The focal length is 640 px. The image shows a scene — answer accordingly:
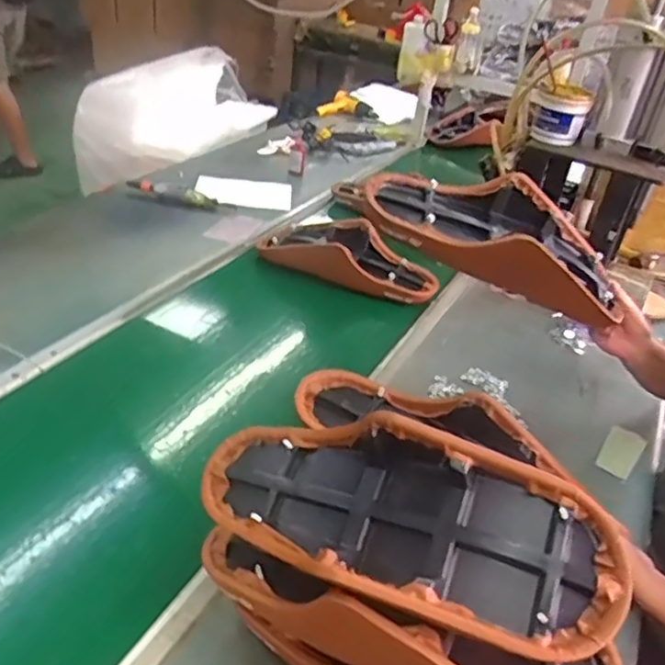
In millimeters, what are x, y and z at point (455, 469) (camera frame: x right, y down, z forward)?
(127, 142, 660)

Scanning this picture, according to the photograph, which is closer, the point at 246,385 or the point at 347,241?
the point at 246,385

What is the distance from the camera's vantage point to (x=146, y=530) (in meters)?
0.97

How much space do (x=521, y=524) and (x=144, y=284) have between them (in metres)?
1.26

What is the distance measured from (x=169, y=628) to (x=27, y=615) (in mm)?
184

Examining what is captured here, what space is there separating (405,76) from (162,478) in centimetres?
216.4

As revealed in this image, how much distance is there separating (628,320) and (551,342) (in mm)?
432

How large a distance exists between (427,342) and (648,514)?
22.17 inches

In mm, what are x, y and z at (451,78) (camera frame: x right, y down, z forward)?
(454, -970, 2435)

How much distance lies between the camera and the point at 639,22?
1222mm

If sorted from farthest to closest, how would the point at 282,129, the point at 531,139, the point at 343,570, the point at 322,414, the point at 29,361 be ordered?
1. the point at 282,129
2. the point at 531,139
3. the point at 29,361
4. the point at 322,414
5. the point at 343,570

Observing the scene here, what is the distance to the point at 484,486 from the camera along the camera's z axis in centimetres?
67.1

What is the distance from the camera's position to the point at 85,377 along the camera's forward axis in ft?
3.96

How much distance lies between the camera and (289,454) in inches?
30.22

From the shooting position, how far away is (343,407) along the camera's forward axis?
92.3 cm

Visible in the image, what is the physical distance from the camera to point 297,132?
2.53 metres

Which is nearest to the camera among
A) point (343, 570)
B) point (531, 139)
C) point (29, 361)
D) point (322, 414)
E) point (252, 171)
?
point (343, 570)

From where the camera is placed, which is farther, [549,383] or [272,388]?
[549,383]

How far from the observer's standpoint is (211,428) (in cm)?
111.3

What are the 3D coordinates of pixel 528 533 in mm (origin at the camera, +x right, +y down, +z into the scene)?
(196, 200, 640)

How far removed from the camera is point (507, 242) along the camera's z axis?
93.1 centimetres

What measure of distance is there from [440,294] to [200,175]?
3.200 feet
